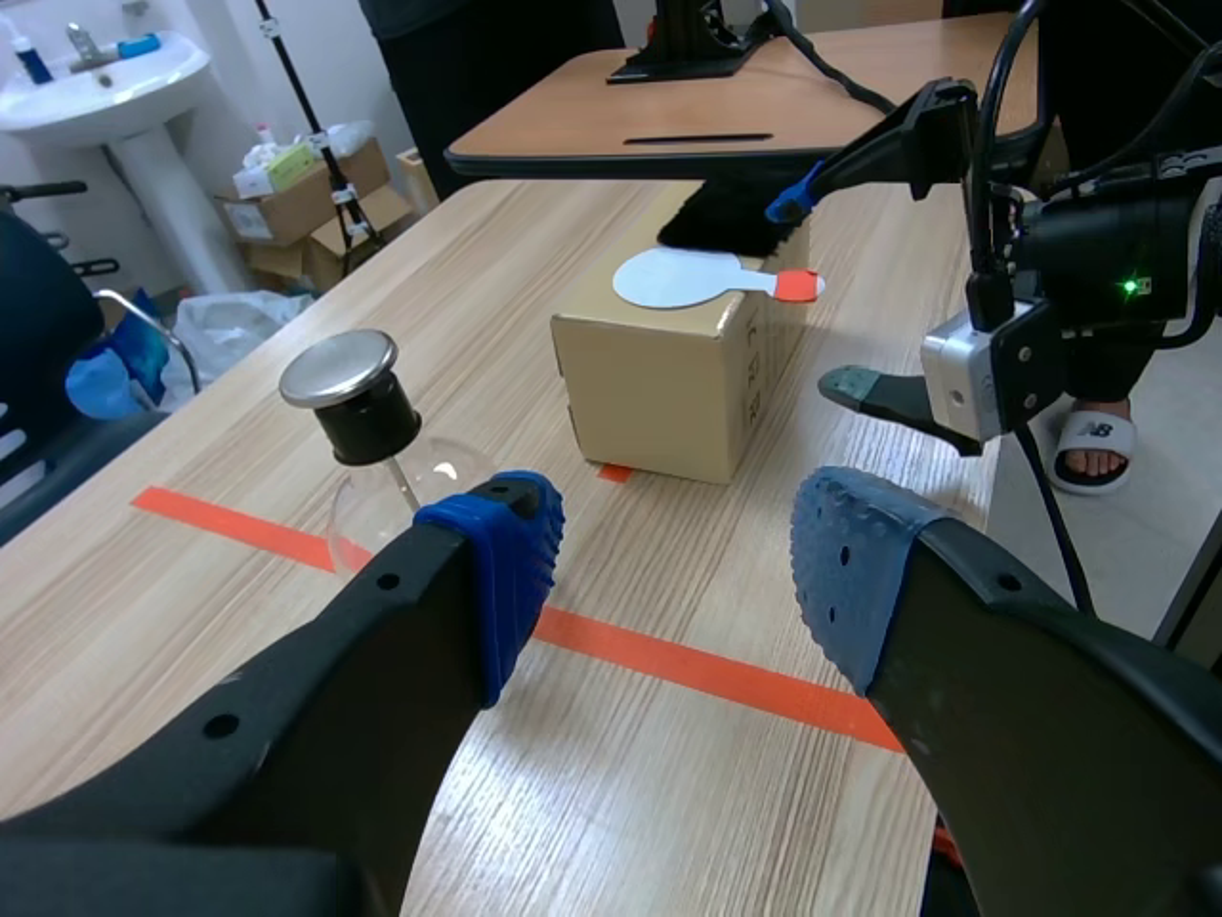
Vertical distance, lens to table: 30.4 centimetres
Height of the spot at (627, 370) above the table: 7.5 centimetres
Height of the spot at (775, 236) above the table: 10.6 centimetres
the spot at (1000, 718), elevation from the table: 21.1 centimetres
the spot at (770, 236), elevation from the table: 10.6 centimetres
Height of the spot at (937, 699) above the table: 20.2 centimetres
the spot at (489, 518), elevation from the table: 22.4 centimetres
